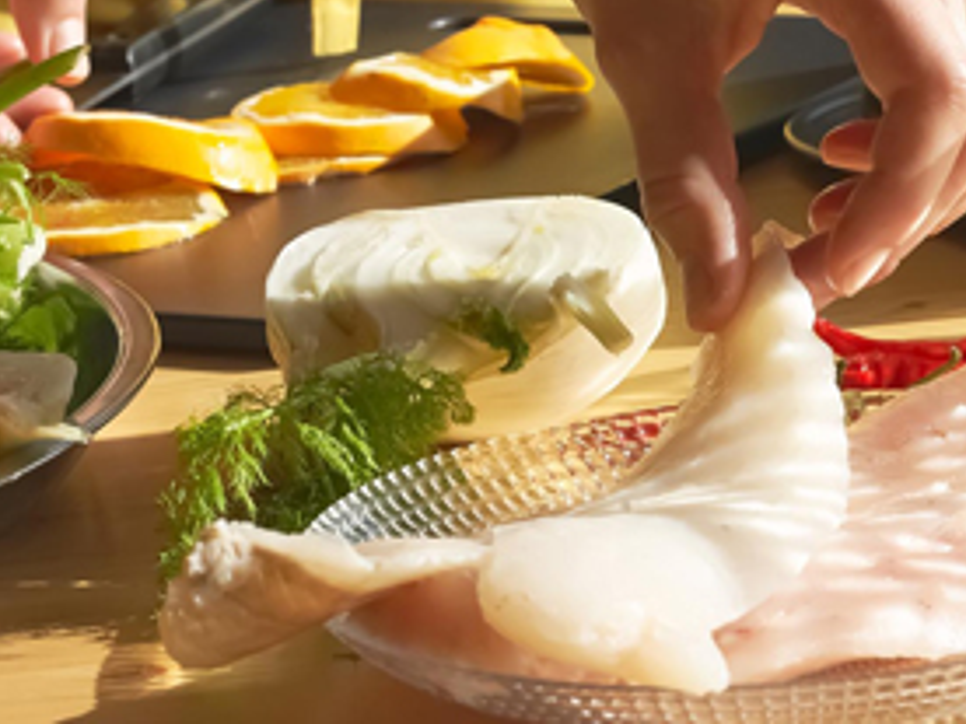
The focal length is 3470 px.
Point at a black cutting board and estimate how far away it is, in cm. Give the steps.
Location: (484, 169)
Opposite edges: (99, 260), (841, 50)
Apparent span = √((841 − 99)² + (260 − 50)²) = 771 px
True span ≈ 28.1 cm
Depth = focal length × true span / apparent span = 3470 × 28.1 / 771 = 126.5 cm
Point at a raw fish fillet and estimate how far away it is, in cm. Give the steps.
Location: (610, 547)
Opposite edges: (183, 659), (841, 442)
Apparent span = √((841 − 183)² + (659 − 442)²) = 693 px
True span ≈ 16.3 cm
Depth = focal length × true span / apparent span = 3470 × 16.3 / 693 = 81.6 cm
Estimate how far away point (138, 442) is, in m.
1.03
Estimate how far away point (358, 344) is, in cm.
97.2
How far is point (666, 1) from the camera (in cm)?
90.5
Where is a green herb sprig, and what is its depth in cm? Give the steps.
Location: (306, 445)
Opposite edges: (162, 508), (456, 379)
Apparent span = √((456 − 162)² + (508 − 379)²) = 321 px
True span ≈ 8.6 cm
Depth = focal length × true span / apparent span = 3470 × 8.6 / 321 = 93.0 cm
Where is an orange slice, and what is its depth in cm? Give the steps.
Location: (162, 145)
Opposite edges: (29, 127), (274, 162)
Apparent span = √((274 − 29)² + (162 − 127)²) = 247 px
True span ≈ 8.6 cm
Depth = focal length × true span / apparent span = 3470 × 8.6 / 247 = 120.8 cm
